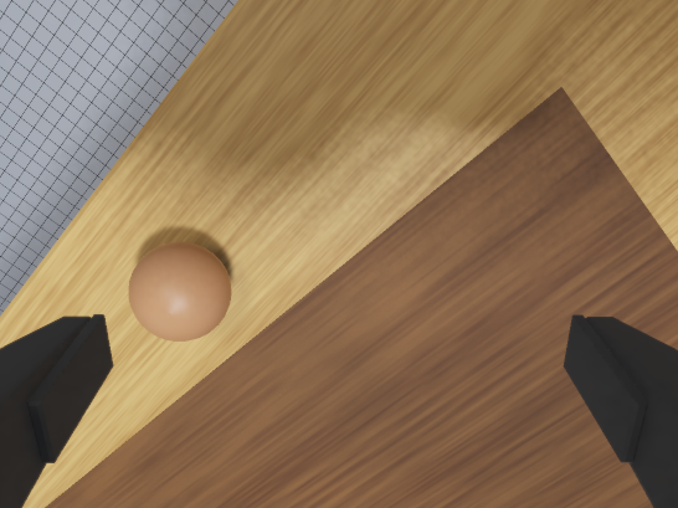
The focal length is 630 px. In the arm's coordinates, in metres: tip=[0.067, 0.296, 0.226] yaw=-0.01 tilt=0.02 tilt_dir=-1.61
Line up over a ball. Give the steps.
Ball: at (179, 291)
Spot straight below the gripper: (339, 153)
Gap right in the image ≈ -0.060 m
Gap up in the image ≈ -0.042 m
Image right, in the arm's axes = (cos(yaw), sin(yaw)) = (cos(-0.01), sin(-0.01)) = (1.000, -0.010)
Image up, in the arm's axes = (-sin(yaw), cos(yaw)) = (0.010, 1.000)
Move = gap right × image right + gap up × image up = -0.060 × (1.000, -0.010) + (-0.042) × (0.010, 1.000) = (-0.060, -0.041) m
Target = tip + move = (0.067, 0.296) + (-0.060, -0.041) = (0.007, 0.255) m
Distance to move = √((-0.060)² + (-0.041)²) = 0.073 m
Lined up before moving (within 0.02 m)? 0.073 ≥ 0.02, so no
